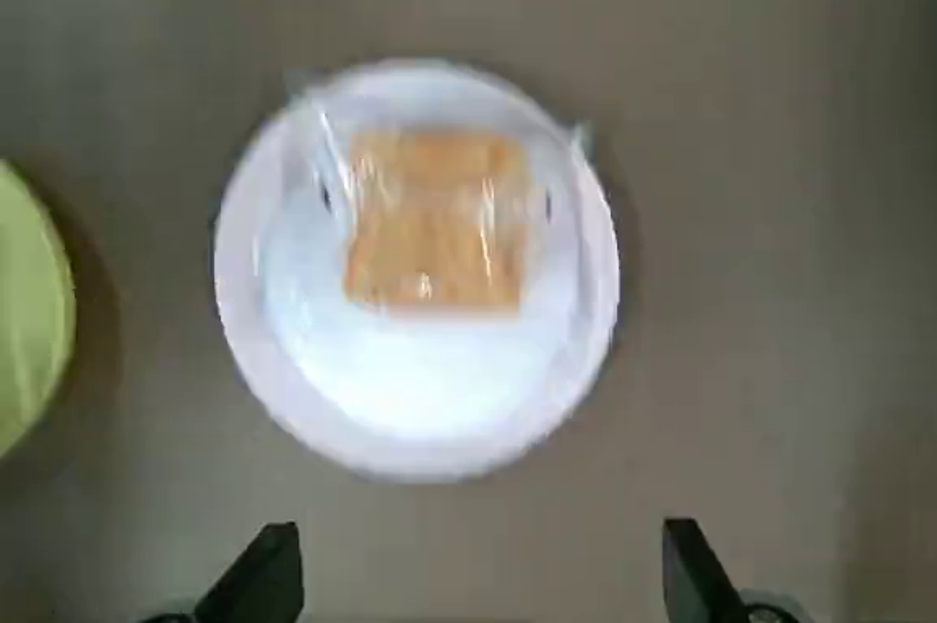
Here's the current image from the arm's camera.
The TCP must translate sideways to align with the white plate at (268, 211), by 11 cm to the left.
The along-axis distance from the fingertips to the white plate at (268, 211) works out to 15 cm.
